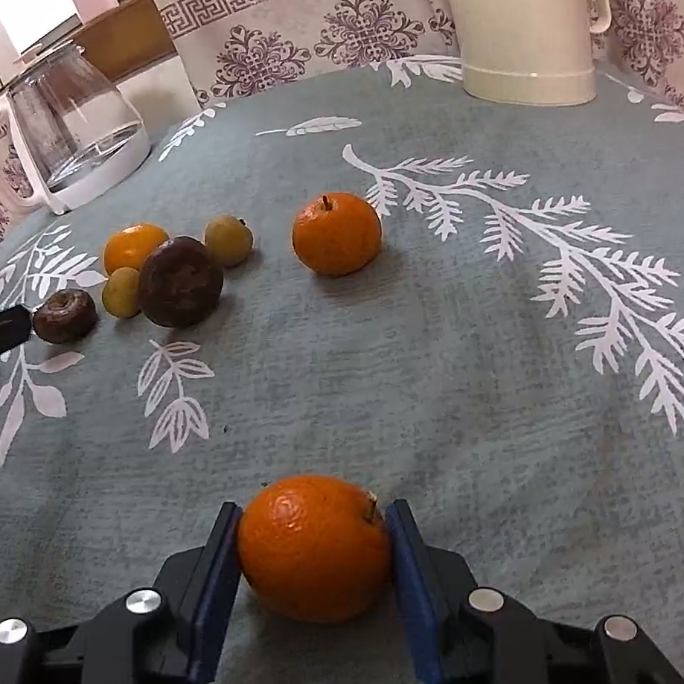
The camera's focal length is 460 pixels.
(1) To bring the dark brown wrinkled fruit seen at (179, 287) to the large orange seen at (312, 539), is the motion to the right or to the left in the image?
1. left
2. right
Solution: 2
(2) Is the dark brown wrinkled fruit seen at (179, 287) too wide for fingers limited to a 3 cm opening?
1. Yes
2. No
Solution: 1
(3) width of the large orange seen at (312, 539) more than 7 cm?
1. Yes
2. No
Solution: 2
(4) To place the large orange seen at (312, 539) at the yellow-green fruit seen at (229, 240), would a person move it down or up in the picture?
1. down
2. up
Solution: 2
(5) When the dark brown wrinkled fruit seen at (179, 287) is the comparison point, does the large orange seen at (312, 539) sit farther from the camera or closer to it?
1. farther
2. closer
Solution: 2
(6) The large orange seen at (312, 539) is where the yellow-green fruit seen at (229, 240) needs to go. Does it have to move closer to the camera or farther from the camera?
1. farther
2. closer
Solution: 2
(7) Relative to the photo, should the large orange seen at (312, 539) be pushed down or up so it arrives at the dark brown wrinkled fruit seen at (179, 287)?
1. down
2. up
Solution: 2
